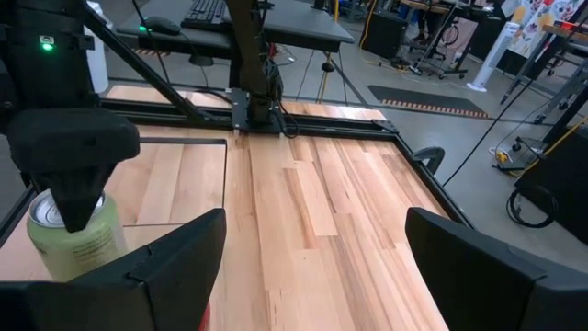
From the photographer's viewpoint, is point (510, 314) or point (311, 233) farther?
point (311, 233)

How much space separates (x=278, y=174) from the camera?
60.2 centimetres

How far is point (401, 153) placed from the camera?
0.759m

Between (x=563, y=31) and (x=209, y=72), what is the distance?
3.842m

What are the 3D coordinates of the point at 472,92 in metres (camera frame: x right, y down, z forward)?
(2.559, -1.070, 4.175)

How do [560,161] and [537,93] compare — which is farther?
[537,93]

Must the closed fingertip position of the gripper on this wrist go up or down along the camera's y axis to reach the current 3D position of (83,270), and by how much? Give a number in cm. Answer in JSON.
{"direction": "down", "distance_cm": 7.1}

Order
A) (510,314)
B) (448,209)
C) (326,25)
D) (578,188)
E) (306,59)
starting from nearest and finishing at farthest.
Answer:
1. (510,314)
2. (448,209)
3. (326,25)
4. (578,188)
5. (306,59)

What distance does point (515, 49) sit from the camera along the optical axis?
4.658 meters

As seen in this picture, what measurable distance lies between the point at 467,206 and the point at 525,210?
463mm

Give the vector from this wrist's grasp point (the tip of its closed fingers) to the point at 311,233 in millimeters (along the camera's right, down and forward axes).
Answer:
(22, 90, 386)

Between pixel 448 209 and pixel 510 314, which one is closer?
pixel 510 314

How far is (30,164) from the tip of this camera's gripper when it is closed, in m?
0.163

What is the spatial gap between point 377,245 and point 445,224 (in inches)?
17.34

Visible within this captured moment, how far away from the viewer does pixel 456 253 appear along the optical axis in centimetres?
7.9

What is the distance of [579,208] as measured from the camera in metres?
1.908

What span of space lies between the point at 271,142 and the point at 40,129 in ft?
1.757

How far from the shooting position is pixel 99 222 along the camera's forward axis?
0.828 feet

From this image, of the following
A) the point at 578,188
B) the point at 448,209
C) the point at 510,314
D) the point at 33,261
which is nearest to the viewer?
the point at 510,314

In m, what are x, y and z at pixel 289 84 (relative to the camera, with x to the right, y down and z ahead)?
(-0.025, -0.880, 3.122)

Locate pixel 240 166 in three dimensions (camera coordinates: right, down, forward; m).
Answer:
(-0.104, -0.002, 0.595)

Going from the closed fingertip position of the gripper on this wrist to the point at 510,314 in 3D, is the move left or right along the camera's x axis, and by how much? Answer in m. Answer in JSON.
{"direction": "right", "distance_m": 0.036}

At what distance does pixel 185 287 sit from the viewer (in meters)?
0.075

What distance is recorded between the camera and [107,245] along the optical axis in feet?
0.861

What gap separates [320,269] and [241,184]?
216mm

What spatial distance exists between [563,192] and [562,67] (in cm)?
414.9

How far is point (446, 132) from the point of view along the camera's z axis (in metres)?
2.946
